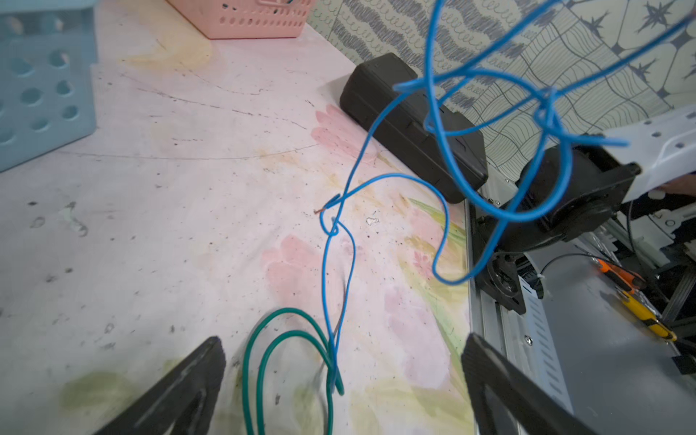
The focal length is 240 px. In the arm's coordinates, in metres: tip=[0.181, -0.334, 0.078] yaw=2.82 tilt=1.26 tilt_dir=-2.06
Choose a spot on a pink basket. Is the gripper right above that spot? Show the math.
Pink basket: pixel (226, 19)
Spot straight below the gripper: (288, 383)
Error right in the picture ≈ -0.139 m
Error up in the picture ≈ 0.317 m
Picture right, in the arm's axes = (cos(yaw), sin(yaw)) = (cos(2.82), sin(2.82)) = (-0.949, 0.316)
Picture up, in the arm's axes = (-sin(yaw), cos(yaw)) = (-0.316, -0.949)
Move = error right × picture right + error up × picture up = -0.139 × (-0.949, 0.316) + 0.317 × (-0.316, -0.949) = (0.032, -0.345) m
Goal = tip + move = (0.181, -0.334) + (0.032, -0.345) = (0.213, -0.679) m
Length of the move = √(0.032² + (-0.345)²) = 0.346 m
Lined up (within 0.02 m)? 0.346 ≥ 0.02, so no
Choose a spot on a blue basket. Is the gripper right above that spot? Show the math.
Blue basket: pixel (59, 85)
Spot straight below the gripper: (288, 383)
Error right in the picture ≈ -0.151 m
Error up in the picture ≈ 0.097 m
Picture right, in the arm's axes = (cos(yaw), sin(yaw)) = (cos(2.82), sin(2.82)) = (-0.949, 0.316)
Picture up, in the arm's axes = (-sin(yaw), cos(yaw)) = (-0.316, -0.949)
Move = error right × picture right + error up × picture up = -0.151 × (-0.949, 0.316) + 0.097 × (-0.316, -0.949) = (0.113, -0.140) m
Goal = tip + move = (0.181, -0.334) + (0.113, -0.140) = (0.294, -0.474) m
Length of the move = √(0.113² + (-0.140)²) = 0.180 m
Lined up (within 0.02 m)? 0.180 ≥ 0.02, so no
